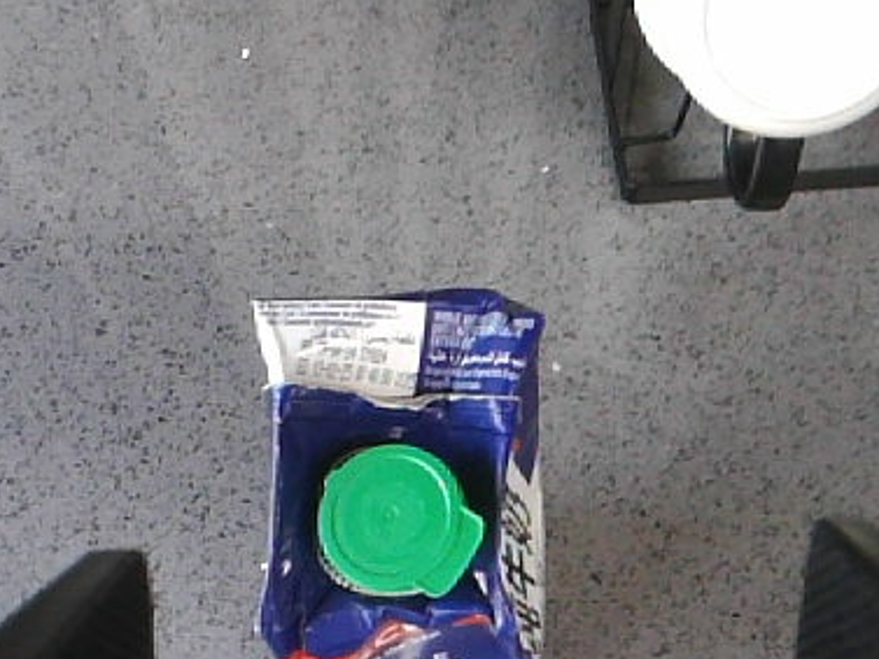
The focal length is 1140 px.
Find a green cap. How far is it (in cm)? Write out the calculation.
Location: (397, 525)
Edges: (318, 517), (483, 524)
Size in pixels = sqrt((483 - 318)^2 + (524 - 517)^2) = 165 px
Physical size: about 3.5 cm
Distance = focal length * physical size / size in pixels = 1140 * 3.5 / 165 = 24.2 cm
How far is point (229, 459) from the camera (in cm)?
44.7
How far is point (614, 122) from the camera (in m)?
0.510
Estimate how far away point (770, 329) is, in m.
0.480
